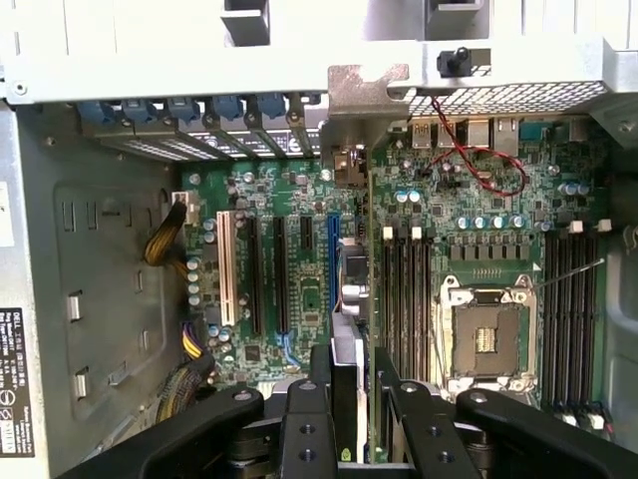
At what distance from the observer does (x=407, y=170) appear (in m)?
0.293

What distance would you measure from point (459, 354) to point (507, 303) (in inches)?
2.11

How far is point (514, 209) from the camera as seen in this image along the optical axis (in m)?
0.293

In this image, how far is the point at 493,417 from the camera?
9.4cm

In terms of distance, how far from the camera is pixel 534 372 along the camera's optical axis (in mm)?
302

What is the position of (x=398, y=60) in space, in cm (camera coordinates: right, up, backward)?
(2.9, 6.7, -14.2)

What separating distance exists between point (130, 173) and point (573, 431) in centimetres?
24.6

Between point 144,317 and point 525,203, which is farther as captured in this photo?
point 525,203

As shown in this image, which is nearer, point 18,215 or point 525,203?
point 18,215

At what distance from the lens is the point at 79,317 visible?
0.606 ft

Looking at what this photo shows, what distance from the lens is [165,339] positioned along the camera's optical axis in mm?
282

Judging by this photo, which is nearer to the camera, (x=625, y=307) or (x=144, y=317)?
(x=144, y=317)

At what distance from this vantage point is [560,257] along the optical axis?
0.292 meters

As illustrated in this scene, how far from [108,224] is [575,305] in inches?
12.74

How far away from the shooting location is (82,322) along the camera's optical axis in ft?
0.625

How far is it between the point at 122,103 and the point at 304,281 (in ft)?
0.579

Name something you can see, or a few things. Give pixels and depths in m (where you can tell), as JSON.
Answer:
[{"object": "bare CPU socket", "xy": [488, 334], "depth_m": 0.300}, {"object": "gpu", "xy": [352, 289]}]

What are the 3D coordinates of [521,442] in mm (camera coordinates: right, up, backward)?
(47, -45, -89)
